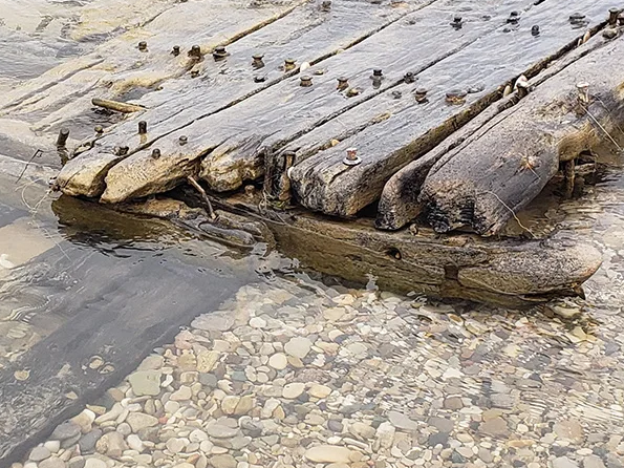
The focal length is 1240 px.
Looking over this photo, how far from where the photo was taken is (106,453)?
5.37 metres

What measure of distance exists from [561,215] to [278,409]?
247 cm

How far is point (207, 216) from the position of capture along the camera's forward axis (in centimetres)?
687

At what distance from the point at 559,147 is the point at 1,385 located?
136 inches

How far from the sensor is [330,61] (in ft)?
27.4

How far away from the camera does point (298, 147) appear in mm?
6967

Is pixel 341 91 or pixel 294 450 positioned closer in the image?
pixel 294 450

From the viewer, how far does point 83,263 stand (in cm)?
678

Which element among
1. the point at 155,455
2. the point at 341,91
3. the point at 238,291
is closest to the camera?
the point at 155,455

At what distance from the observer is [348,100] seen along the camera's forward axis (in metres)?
7.61

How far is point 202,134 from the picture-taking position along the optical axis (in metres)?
7.13

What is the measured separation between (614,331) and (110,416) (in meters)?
2.53

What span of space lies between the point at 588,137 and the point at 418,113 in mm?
1029

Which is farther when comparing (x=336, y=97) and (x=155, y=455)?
(x=336, y=97)

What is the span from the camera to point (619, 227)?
7268 mm

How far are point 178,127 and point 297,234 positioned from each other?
109 centimetres

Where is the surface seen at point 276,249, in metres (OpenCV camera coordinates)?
(-0.20, 0.08, 6.81)

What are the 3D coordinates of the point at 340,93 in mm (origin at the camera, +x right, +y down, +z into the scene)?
(166, -870, 7715)

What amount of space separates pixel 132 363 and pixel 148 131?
1.80m

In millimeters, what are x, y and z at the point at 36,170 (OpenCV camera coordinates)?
(-1667, -383, 7333)

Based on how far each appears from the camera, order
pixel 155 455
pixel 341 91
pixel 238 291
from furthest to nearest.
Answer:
pixel 341 91 → pixel 238 291 → pixel 155 455

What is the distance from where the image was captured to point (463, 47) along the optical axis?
8.58 meters
